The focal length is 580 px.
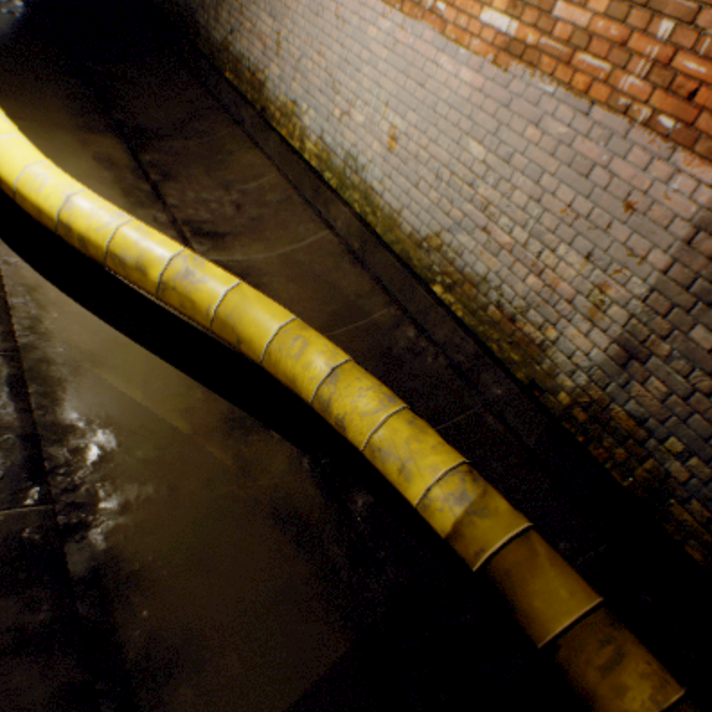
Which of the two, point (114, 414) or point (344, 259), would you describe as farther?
point (344, 259)

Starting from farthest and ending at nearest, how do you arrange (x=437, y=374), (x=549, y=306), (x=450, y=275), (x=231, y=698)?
(x=450, y=275), (x=437, y=374), (x=549, y=306), (x=231, y=698)

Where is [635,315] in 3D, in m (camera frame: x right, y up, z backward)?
(1.63, 0.21, -3.63)

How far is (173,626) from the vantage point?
8.62 feet

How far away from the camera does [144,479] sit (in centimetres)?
327

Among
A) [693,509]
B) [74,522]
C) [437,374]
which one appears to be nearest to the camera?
[74,522]

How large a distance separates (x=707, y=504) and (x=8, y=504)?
3740 mm

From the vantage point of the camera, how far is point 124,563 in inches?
110

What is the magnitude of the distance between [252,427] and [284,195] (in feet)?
10.6

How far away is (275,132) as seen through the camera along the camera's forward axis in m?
6.94

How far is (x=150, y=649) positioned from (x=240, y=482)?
119 cm

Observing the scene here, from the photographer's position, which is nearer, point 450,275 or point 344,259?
point 450,275

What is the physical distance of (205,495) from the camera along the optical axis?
3.34m

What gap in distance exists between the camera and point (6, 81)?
7301 millimetres

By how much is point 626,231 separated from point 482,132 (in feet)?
4.63

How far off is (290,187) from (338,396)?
357 cm

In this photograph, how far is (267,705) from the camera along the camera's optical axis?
98.2 inches

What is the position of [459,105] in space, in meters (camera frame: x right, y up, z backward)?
(0.75, 1.85, -4.71)

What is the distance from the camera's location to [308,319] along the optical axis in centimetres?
499

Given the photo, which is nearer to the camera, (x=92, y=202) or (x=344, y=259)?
(x=92, y=202)

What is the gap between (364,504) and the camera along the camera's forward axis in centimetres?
357

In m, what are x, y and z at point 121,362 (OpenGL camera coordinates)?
(-1.69, -0.06, -4.00)

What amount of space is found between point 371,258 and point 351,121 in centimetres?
138
